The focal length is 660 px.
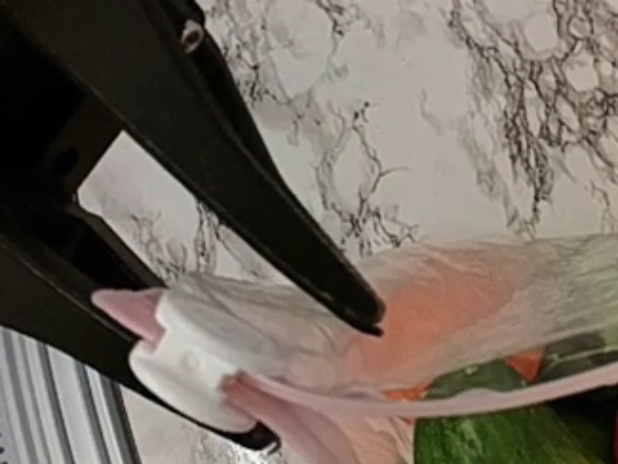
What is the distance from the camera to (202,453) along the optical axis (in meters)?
0.390

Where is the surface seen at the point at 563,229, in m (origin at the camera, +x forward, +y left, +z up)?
(0.371, -0.151, 0.001)

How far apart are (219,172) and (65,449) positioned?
15.68 inches

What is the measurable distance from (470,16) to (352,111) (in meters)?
0.109

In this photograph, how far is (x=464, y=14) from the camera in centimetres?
43.7

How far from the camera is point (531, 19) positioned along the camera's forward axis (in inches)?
16.55

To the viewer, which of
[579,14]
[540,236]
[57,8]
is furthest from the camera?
[579,14]

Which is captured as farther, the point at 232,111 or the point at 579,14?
the point at 579,14

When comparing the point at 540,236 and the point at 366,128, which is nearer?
the point at 540,236

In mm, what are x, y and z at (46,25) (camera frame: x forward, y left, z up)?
(82, 36, 28)

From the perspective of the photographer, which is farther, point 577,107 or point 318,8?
point 318,8

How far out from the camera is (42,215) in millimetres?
114

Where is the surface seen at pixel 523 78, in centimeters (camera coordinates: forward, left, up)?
(40.8, -14.1, 10.1)

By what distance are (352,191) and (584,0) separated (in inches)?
8.43

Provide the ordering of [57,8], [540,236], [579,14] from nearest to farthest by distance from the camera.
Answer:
[57,8] < [540,236] < [579,14]

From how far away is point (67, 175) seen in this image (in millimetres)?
135

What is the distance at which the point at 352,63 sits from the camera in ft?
1.469

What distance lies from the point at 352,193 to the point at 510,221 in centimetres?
10.1

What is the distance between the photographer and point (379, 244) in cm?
40.1

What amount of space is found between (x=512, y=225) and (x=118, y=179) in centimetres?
28.1

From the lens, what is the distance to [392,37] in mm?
446

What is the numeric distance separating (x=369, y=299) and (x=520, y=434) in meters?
0.144

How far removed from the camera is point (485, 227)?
38.5 centimetres
